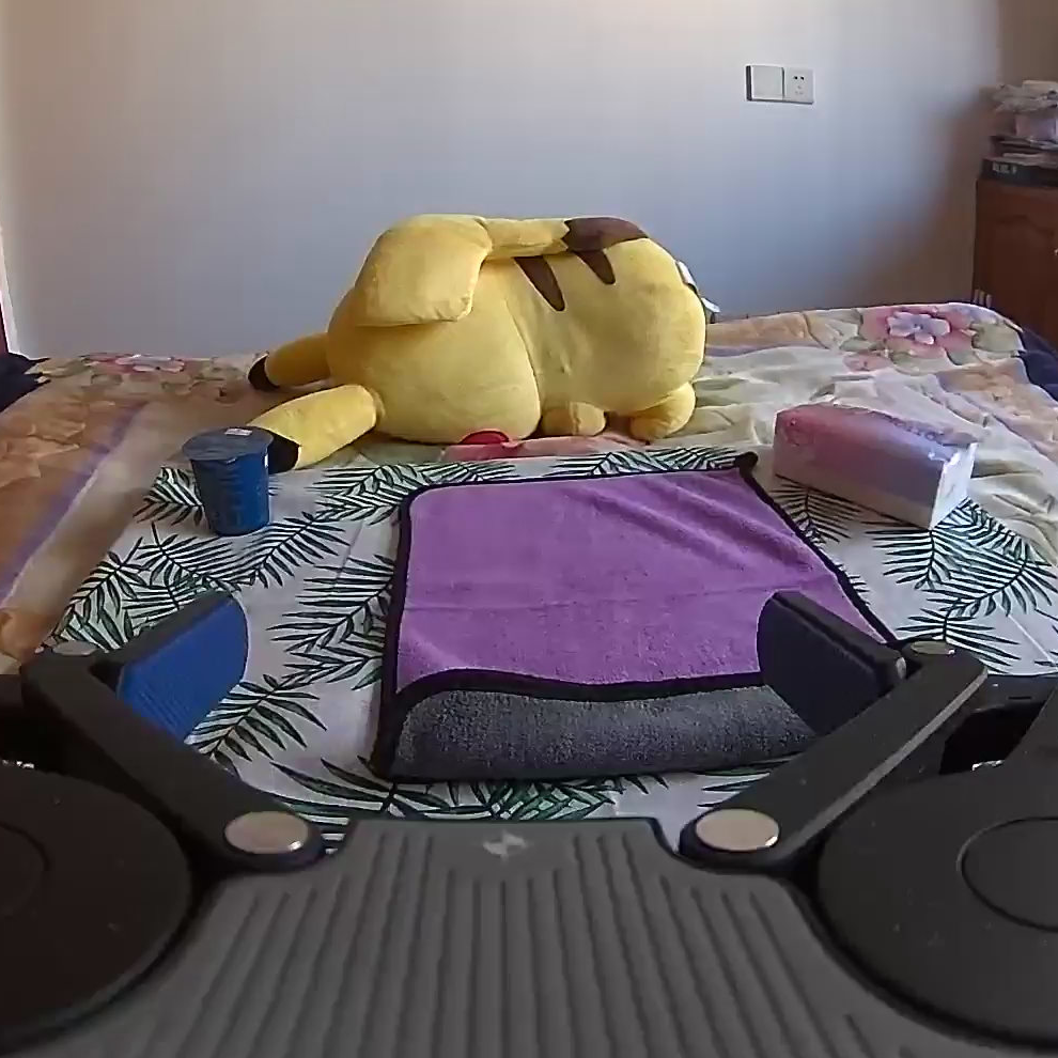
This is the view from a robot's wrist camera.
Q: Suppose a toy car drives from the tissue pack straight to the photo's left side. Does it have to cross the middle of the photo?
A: yes
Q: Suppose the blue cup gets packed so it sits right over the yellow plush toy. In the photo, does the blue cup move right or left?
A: right
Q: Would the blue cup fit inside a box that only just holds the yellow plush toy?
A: yes
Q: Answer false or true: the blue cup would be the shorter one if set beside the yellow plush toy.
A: true
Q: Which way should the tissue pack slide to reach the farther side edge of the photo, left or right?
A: left
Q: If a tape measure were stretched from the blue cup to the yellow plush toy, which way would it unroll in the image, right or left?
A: right
